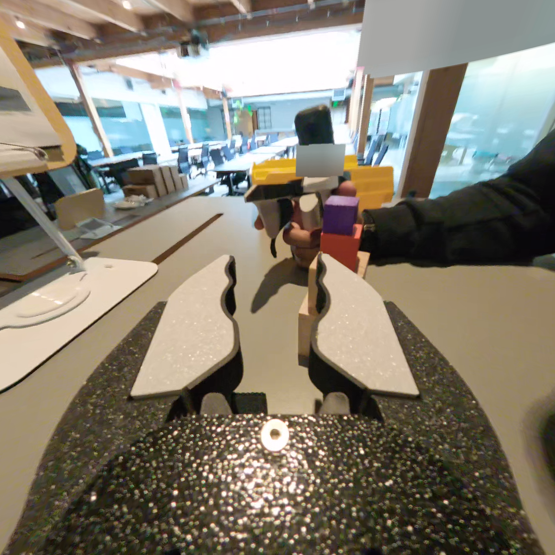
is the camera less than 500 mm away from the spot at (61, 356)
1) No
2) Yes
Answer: 2
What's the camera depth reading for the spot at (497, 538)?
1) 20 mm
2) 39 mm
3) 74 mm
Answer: 2
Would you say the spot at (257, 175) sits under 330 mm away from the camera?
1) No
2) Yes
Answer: 1
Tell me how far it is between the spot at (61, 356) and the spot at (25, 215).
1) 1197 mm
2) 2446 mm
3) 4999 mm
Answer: 2
